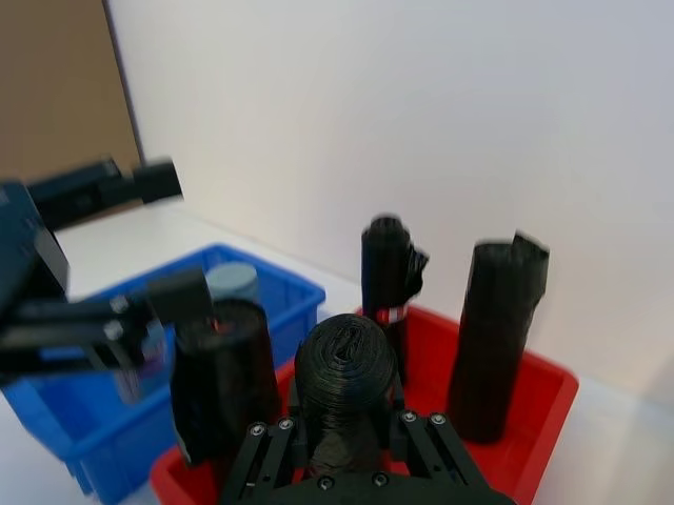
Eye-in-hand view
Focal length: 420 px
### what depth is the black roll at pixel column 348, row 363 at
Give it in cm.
13.8 centimetres

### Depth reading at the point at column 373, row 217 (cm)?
48.8 centimetres

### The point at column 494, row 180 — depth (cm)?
37.7 centimetres

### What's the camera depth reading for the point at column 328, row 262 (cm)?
57.2 centimetres

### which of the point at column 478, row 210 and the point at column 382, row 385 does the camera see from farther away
the point at column 478, row 210

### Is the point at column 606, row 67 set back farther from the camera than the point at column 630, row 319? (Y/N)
N

